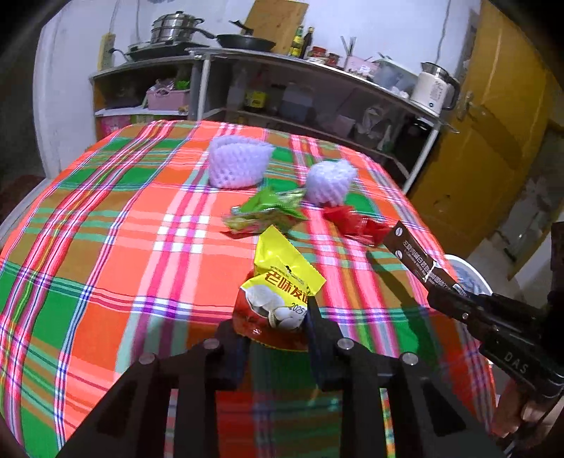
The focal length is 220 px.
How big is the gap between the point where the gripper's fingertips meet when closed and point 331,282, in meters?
0.062

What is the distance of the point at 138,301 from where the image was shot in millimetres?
123

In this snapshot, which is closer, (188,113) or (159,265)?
(159,265)

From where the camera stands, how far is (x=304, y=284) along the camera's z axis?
116 millimetres

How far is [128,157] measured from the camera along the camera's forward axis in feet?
0.820

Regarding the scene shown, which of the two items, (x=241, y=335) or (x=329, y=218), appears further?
(x=329, y=218)

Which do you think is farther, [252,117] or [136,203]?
[252,117]

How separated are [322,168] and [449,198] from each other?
1.198 meters

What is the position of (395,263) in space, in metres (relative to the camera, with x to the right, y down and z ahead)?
(0.125, 0.019, 0.209)

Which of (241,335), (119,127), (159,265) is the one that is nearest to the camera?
(241,335)

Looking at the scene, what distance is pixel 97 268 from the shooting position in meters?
0.127

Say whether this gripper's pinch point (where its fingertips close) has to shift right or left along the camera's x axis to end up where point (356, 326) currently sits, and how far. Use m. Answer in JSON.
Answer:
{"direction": "right", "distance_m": 0.059}

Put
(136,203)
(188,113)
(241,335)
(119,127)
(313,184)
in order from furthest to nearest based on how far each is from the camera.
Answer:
(119,127) > (188,113) > (313,184) > (136,203) > (241,335)

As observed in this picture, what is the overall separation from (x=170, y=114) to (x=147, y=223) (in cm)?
89.9

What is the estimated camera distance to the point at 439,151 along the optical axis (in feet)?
2.595

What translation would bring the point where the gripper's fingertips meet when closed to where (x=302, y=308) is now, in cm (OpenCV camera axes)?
(1.1, -0.4, -2.8)

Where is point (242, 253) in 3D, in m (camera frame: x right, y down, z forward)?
(-0.030, 0.006, 0.173)

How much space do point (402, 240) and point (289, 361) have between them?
0.437 ft

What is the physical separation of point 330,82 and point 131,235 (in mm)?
1266

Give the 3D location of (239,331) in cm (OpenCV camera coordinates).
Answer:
(-1.7, 3.6, 8.6)

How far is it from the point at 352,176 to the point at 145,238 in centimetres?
22.1

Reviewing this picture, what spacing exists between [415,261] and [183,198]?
225 millimetres

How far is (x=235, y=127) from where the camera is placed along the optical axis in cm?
36.9

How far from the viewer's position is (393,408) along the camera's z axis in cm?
5.5

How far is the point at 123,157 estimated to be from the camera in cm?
24.8

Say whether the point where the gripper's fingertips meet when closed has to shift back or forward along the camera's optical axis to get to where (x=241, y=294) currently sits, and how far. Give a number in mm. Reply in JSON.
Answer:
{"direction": "back", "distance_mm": 32}

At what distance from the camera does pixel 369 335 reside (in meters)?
0.146
